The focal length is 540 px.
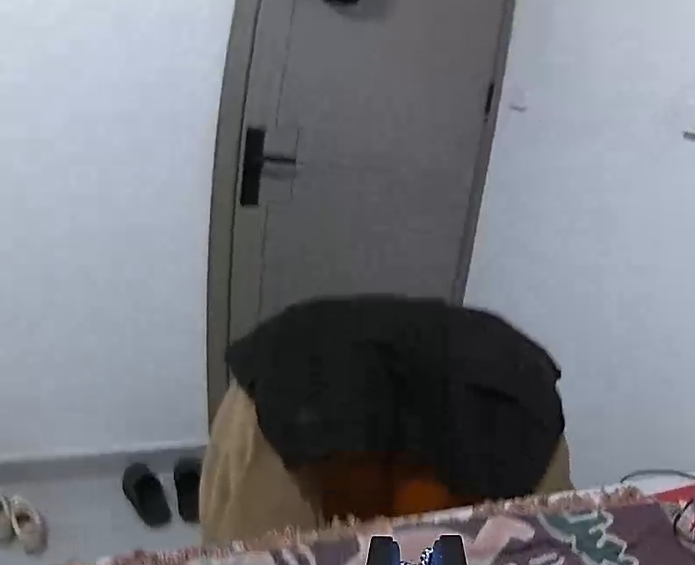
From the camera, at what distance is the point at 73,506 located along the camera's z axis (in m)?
1.509

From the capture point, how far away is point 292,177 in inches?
64.08

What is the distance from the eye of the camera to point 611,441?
3.978 ft

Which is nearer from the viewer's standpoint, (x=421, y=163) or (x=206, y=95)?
(x=206, y=95)

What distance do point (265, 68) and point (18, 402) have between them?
127.8 centimetres

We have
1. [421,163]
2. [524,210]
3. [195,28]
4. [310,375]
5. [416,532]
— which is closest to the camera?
[416,532]

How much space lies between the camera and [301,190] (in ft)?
5.412

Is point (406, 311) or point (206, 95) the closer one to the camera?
point (406, 311)

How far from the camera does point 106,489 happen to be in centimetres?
161.5

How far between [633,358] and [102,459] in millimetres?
1676

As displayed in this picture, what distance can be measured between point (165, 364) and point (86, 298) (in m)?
0.341

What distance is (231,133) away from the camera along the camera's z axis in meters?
1.526

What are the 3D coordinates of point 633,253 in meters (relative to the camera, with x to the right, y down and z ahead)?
(0.682, -0.099, 1.189)

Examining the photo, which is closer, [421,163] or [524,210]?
[524,210]

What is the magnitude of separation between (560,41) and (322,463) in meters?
1.416

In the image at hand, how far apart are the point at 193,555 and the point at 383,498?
1.225 feet

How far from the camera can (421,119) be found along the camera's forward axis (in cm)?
170.2

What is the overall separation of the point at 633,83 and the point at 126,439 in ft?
6.127

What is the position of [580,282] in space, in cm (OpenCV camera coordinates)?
(62.0, -1.9, 136.6)

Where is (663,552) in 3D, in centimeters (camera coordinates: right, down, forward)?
(38.5, 31.3, 51.4)

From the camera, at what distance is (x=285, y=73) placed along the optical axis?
1523 mm

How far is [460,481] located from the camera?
0.688 metres

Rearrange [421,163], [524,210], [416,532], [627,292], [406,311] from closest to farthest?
[416,532], [406,311], [627,292], [524,210], [421,163]
